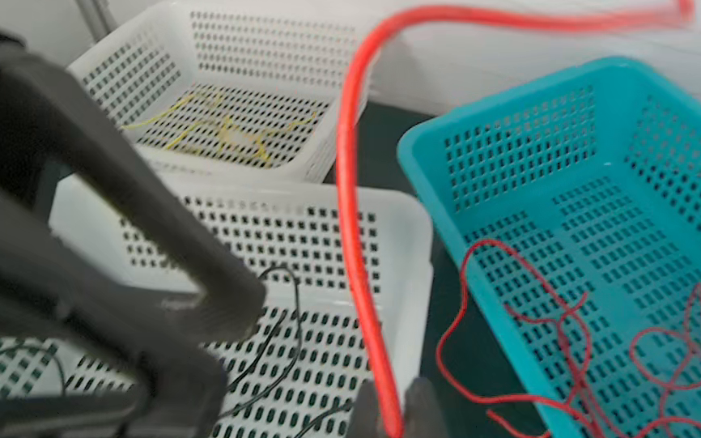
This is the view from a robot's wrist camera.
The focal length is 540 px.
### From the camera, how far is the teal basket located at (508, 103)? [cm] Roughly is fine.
Roughly 50 cm from the viewpoint.

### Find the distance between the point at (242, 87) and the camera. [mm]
Somewhere near 751 mm.

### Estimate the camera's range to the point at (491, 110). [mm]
Its depth is about 503 mm.

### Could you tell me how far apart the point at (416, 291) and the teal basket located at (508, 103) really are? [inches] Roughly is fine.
roughly 8 in

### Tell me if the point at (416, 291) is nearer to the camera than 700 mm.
yep

